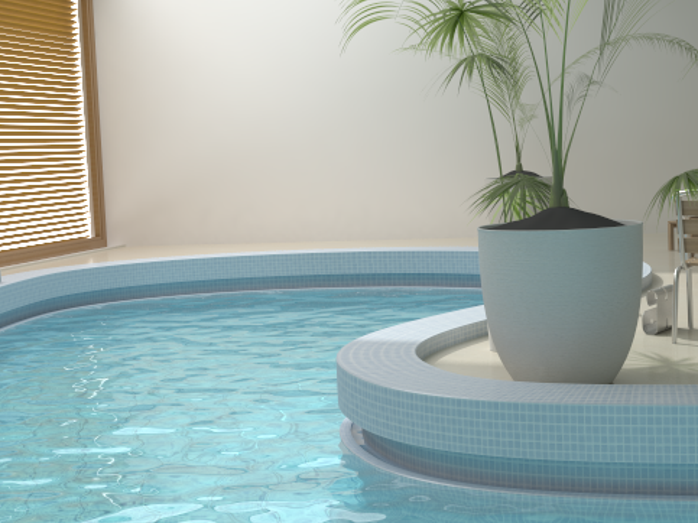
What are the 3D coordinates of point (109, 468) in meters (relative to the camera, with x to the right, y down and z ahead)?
(-0.97, 0.84, 5.17)

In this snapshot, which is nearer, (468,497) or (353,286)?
(468,497)

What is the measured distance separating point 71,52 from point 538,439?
36.3ft

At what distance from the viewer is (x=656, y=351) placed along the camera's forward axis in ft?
19.3

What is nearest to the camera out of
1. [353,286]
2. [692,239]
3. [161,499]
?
[161,499]

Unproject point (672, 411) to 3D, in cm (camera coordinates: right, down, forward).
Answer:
(109, 51, 434)

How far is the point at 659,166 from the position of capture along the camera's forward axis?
13111mm

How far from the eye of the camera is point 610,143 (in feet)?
43.3

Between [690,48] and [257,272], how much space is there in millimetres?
4988

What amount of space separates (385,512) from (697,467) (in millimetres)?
1091

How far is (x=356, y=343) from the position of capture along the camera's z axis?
601 cm

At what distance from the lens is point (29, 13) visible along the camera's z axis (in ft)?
44.4

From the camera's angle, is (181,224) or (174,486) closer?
(174,486)

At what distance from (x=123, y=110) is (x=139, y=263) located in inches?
146

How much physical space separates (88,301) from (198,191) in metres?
3.51

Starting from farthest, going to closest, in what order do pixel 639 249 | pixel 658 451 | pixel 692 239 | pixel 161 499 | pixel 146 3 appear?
pixel 146 3 → pixel 692 239 → pixel 639 249 → pixel 161 499 → pixel 658 451

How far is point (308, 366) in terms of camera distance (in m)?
7.45

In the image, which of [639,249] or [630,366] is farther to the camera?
[630,366]

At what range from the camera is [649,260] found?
10.2m

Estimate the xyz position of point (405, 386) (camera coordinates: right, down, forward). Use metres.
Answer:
(0.21, 0.47, 4.86)

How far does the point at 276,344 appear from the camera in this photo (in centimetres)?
835

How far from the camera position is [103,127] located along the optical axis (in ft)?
47.9

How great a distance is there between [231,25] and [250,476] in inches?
386
